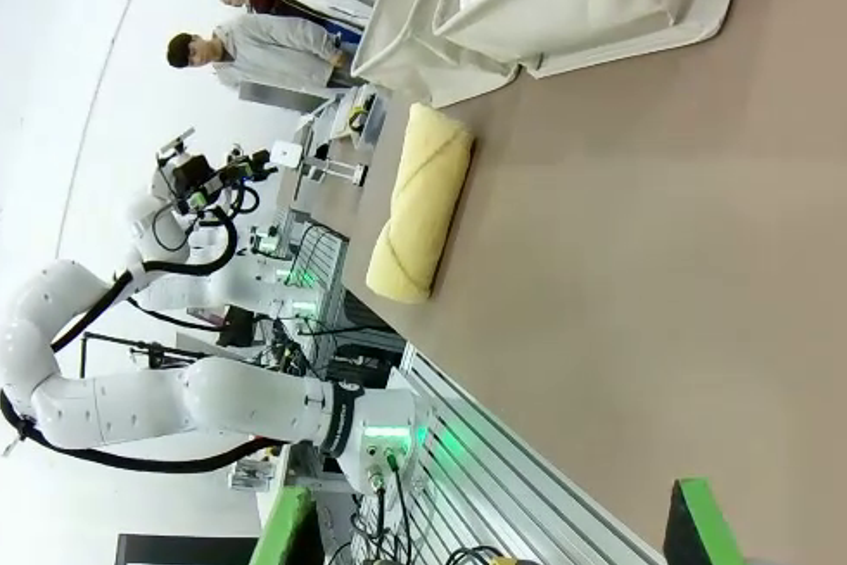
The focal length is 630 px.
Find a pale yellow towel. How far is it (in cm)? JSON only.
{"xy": [419, 199], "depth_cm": 68.0}
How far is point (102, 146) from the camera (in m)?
4.299
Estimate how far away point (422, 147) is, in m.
0.674
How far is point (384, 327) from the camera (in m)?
2.154
